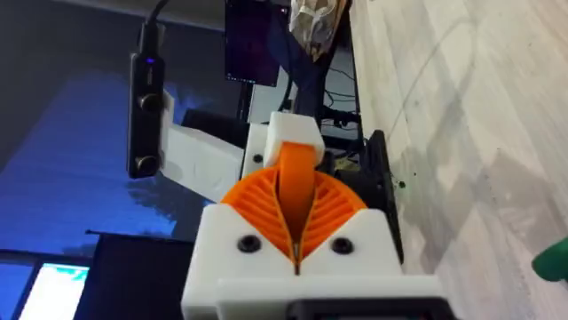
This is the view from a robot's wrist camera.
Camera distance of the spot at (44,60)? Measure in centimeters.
Roughly 242 cm
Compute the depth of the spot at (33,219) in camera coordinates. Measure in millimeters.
Roughly 2039 mm
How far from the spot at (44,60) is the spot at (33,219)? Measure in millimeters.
Roughly 1191 mm
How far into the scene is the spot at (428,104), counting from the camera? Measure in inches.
Roughly 14 in
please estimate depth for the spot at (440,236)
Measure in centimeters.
Roughly 31 cm
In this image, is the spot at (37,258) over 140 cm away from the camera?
Yes
